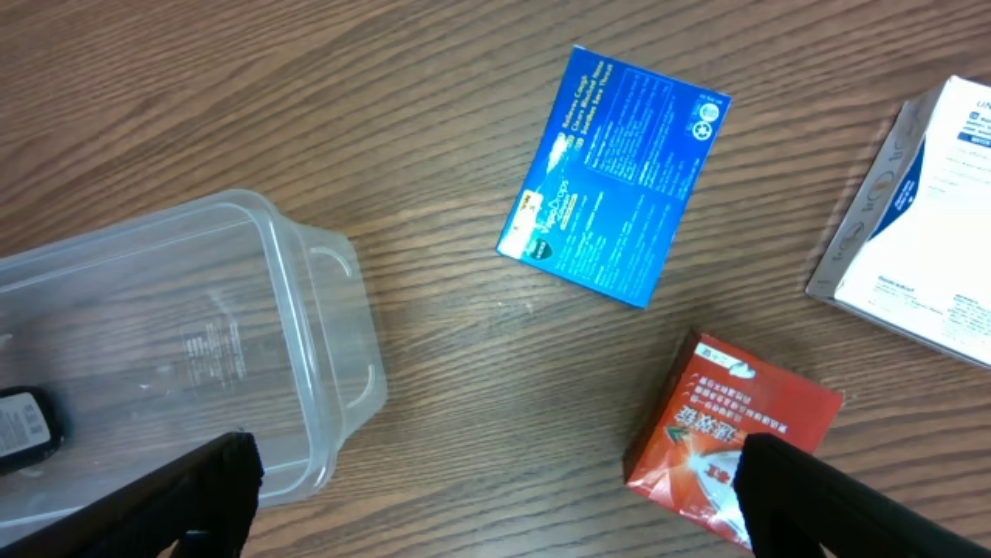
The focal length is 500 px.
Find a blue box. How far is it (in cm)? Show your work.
Pixel: (635, 123)
Edge pixels: (572, 281), (653, 73)
Span in the image = √((653 − 572)² + (281 − 73)²) = 223 px
Actual span ≈ 11.1 cm
Depth = focal length × actual span / span in the image = 500 × 11.1 / 223 = 24.9 cm
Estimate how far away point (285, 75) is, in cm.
31.4
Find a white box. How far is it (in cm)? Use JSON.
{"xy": [903, 268], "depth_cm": 22.3}
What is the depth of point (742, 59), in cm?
26.6
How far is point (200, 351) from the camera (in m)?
0.327
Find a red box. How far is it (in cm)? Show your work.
Pixel: (734, 397)
Edge pixels: (688, 518), (767, 364)
Span in the image = √((767 − 688)² + (518 − 364)²) = 173 px
Actual span ≈ 8.5 cm
Depth = focal length × actual span / span in the image = 500 × 8.5 / 173 = 24.6 cm
